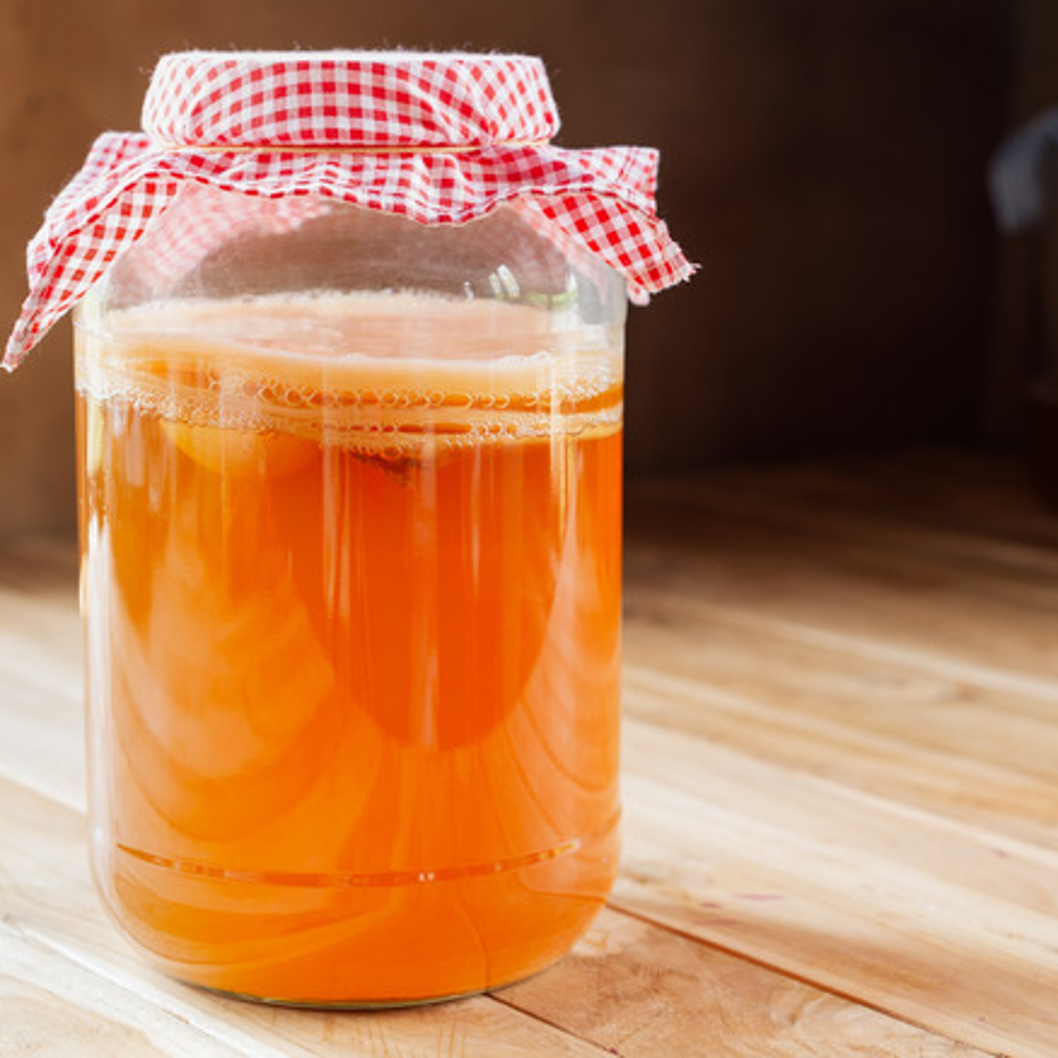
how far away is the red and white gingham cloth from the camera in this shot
0.876 metres
